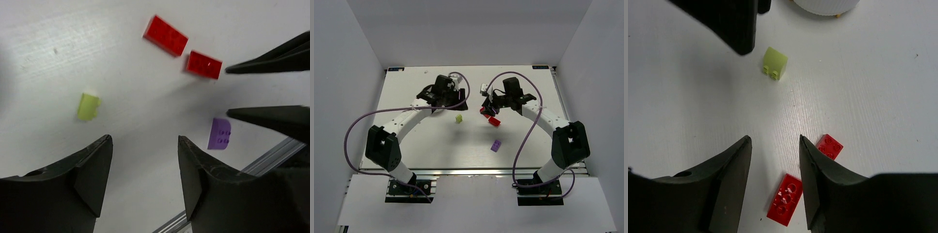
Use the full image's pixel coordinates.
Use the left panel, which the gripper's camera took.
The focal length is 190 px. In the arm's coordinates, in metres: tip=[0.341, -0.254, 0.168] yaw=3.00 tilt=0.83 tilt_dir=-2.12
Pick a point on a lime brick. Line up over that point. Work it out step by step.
Lime brick: at (88, 106)
Spot straight below the gripper: (108, 116)
Offset right in the image ≈ -0.032 m
Offset up in the image ≈ 0.018 m
Image right, in the arm's axes = (cos(yaw), sin(yaw)) = (cos(3.00), sin(3.00)) = (-0.990, 0.141)
Image up, in the arm's axes = (-sin(yaw), cos(yaw)) = (-0.141, -0.990)
Move = offset right × image right + offset up × image up = -0.032 × (-0.990, 0.141) + 0.018 × (-0.141, -0.990) = (0.029, -0.022) m
New position = tip + move = (0.341, -0.254) + (0.029, -0.022) = (0.370, -0.276) m
Distance to move = √(0.029² + (-0.022)²) = 0.036 m
Lined up before moving (within 0.02 m)? 0.036 ≥ 0.02, so no
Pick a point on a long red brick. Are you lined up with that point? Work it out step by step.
Long red brick: at (166, 35)
Spot straight below the gripper: (108, 116)
Offset right in the image ≈ 0.082 m
Offset up in the image ≈ 0.119 m
Image right, in the arm's axes = (cos(yaw), sin(yaw)) = (cos(3.00), sin(3.00)) = (-0.990, 0.141)
Image up, in the arm's axes = (-sin(yaw), cos(yaw)) = (-0.141, -0.990)
Move = offset right × image right + offset up × image up = 0.082 × (-0.990, 0.141) + 0.119 × (-0.141, -0.990) = (-0.098, -0.106) m
New position = tip + move = (0.341, -0.254) + (-0.098, -0.106) = (0.243, -0.360) m
Distance to move = √((-0.098)² + (-0.106)²) = 0.144 m
Lined up (within 0.02 m)? 0.144 ≥ 0.02, so no
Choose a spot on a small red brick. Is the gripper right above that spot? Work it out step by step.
Small red brick: at (204, 64)
Spot straight below the gripper: (108, 116)
Offset right in the image ≈ 0.155 m
Offset up in the image ≈ 0.082 m
Image right, in the arm's axes = (cos(yaw), sin(yaw)) = (cos(3.00), sin(3.00)) = (-0.990, 0.141)
Image up, in the arm's axes = (-sin(yaw), cos(yaw)) = (-0.141, -0.990)
Move = offset right × image right + offset up × image up = 0.155 × (-0.990, 0.141) + 0.082 × (-0.141, -0.990) = (-0.165, -0.059) m
New position = tip + move = (0.341, -0.254) + (-0.165, -0.059) = (0.176, -0.313) m
Distance to move = √((-0.165)² + (-0.059)²) = 0.175 m
Lined up (within 0.02 m)? 0.175 ≥ 0.02, so no
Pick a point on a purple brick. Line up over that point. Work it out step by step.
Purple brick: at (219, 133)
Spot straight below the gripper: (108, 116)
Offset right in the image ≈ 0.203 m
Offset up in the image ≈ -0.041 m
Image right, in the arm's axes = (cos(yaw), sin(yaw)) = (cos(3.00), sin(3.00)) = (-0.990, 0.141)
Image up, in the arm's axes = (-sin(yaw), cos(yaw)) = (-0.141, -0.990)
Move = offset right × image right + offset up × image up = 0.203 × (-0.990, 0.141) + (-0.041) × (-0.141, -0.990) = (-0.195, 0.069) m
New position = tip + move = (0.341, -0.254) + (-0.195, 0.069) = (0.146, -0.185) m
Distance to move = √((-0.195)² + 0.069²) = 0.207 m
Lined up before moving (within 0.02 m)? 0.207 ≥ 0.02, so no
